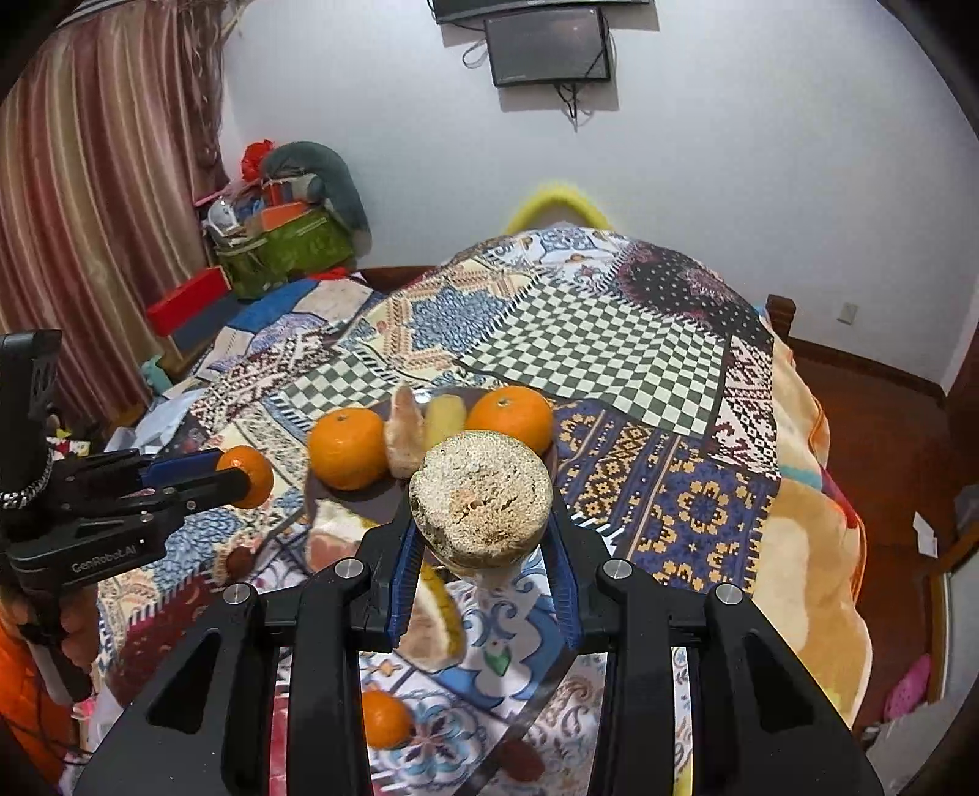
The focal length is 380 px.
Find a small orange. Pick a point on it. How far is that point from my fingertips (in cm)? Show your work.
Where the fingertips would meet: at (481, 510), depth ≈ 12.9 cm
Small orange: at (514, 410), depth ≈ 25.8 cm
Ahead = object depth − fingertip depth = 25.8 − 12.9 = 12.9 cm
Right of the fingertips ≈ 2.4 cm
Down from the fingertips ≈ -3.3 cm
Distance = √(ahead² + right² + down²) = √(12.9² + 2.4² + (-3.3)²) = 13.5 cm
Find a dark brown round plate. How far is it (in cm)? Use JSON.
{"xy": [375, 504], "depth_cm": 26.5}
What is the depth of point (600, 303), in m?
0.446
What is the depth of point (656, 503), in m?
0.236
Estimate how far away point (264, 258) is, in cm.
131.2
